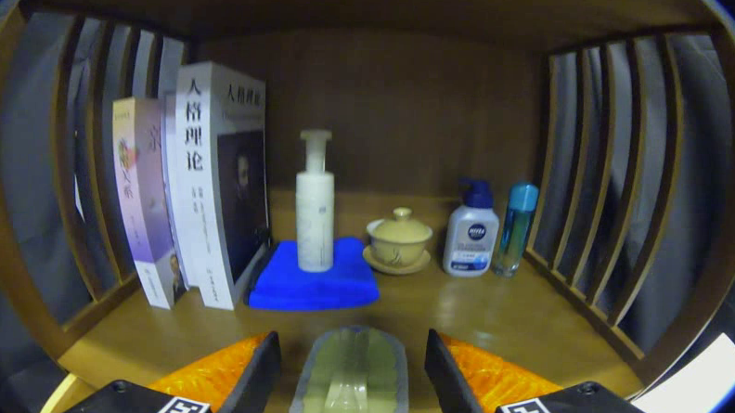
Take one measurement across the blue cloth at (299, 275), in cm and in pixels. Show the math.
True span ≈ 12.4 cm
Opposite edges: (257, 278), (371, 271)
Span in the image = √((371 − 257)² + (278 − 271)²) = 114 px
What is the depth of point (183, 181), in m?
0.233
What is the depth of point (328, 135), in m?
0.312
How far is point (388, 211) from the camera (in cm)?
43.0
